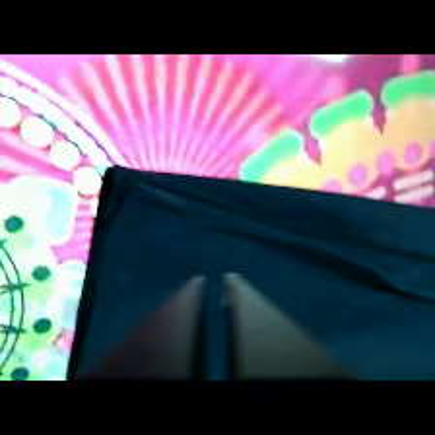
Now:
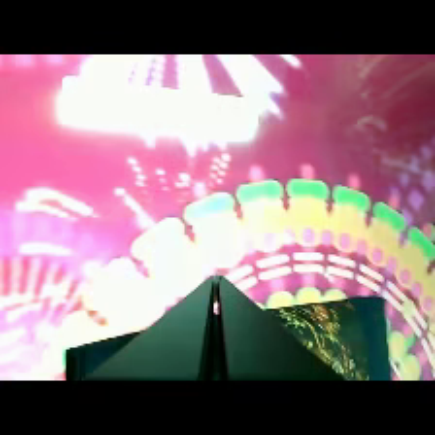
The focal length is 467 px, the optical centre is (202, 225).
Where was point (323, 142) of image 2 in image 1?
out of view
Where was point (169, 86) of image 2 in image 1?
out of view
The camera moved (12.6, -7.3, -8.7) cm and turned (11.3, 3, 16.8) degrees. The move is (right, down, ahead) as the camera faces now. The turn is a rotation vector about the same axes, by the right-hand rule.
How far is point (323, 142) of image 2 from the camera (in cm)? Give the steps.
Same point in image 1: out of view, so can't triangulate
Depth by eye ≈ 50.5 cm
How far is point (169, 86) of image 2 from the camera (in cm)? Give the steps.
Same point in image 1: out of view, so can't triangulate
Depth by eye ≈ 43.4 cm
